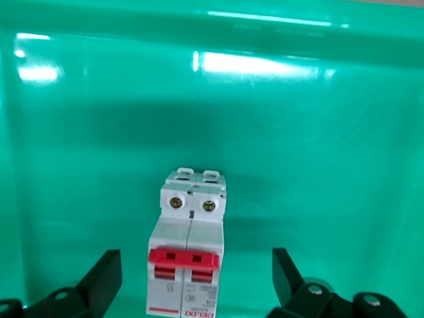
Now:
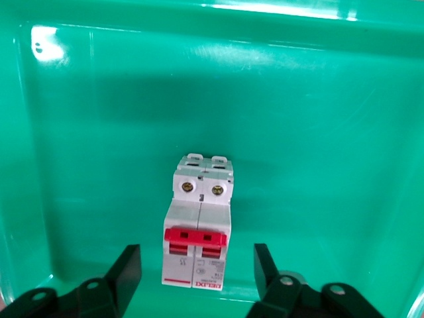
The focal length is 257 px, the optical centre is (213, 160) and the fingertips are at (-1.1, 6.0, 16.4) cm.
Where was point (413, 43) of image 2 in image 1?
[408, 50]
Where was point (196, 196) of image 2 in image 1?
[185, 213]
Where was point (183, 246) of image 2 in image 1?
[170, 268]
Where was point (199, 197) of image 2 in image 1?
[188, 213]
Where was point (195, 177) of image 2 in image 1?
[184, 191]
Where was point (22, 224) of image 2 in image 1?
out of view
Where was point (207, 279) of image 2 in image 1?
[197, 307]
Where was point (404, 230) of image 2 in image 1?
[410, 250]
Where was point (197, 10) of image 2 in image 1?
[193, 17]
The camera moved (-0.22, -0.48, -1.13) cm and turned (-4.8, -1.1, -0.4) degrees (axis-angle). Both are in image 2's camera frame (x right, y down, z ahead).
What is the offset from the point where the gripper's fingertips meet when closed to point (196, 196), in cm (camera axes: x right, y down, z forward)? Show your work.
Same point in image 1: (185, 213)
Lens distortion: small
With the camera's turn undone = (185, 213) rotated by (4.8, 1.1, 0.4) degrees = (190, 191)
Shift in x = 190 − 196 = -6 px, too small to triangulate
Depth by eye ≈ 15.2 cm
Right of the camera = (x − centre x) × depth / focal length = (196 − 213) × 15.2 / 257 = -1.0 cm
Down from the camera = (y − centre y) × depth / focal length = (196 − 160) × 15.2 / 257 = 2.1 cm
Offset = (right, down, depth) − fingertips = (-1.0, 2.1, 15.2) − (-1.1, 6.0, 16.4) = (0.1, -3.9, -1.2) cm
Between the fingers? no
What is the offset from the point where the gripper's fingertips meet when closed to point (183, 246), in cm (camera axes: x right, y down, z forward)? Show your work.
Same point in image 1: (170, 268)
Lens distortion: small
With the camera's turn undone = (170, 268) rotated by (4.8, 1.1, 0.4) degrees = (176, 243)
Shift in x = 176 − 183 = -7 px, too small to triangulate
Depth by eye ≈ 13.5 cm
Right of the camera = (x − centre x) × depth / focal length = (183 − 213) × 13.5 / 257 = -1.6 cm
Down from the camera = (y − centre y) × depth / focal length = (246 − 160) × 13.5 / 257 = 4.5 cm
Offset = (right, down, depth) − fingertips = (-1.6, 4.5, 13.5) − (-1.1, 6.0, 16.4) = (-0.5, -1.5, -2.9) cm
Between the fingers? maybe
